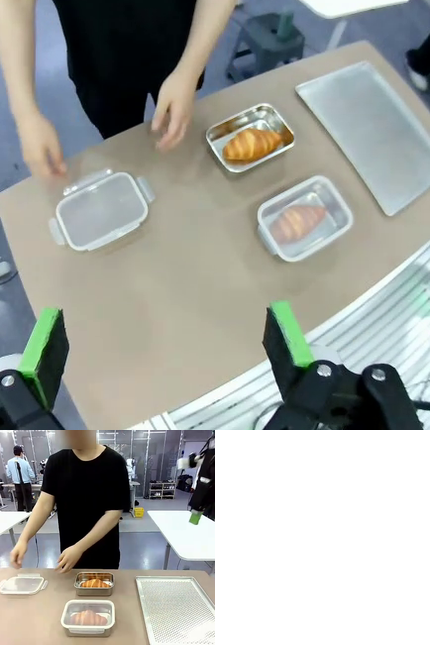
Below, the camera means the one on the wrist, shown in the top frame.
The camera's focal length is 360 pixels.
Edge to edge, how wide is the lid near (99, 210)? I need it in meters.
0.216 m.
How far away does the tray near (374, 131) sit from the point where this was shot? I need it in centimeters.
82.3 cm.
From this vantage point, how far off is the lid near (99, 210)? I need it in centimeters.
76.7 cm.
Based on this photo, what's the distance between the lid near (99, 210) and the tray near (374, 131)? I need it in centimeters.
72.6 cm.
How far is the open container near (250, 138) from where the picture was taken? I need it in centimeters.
76.7 cm.
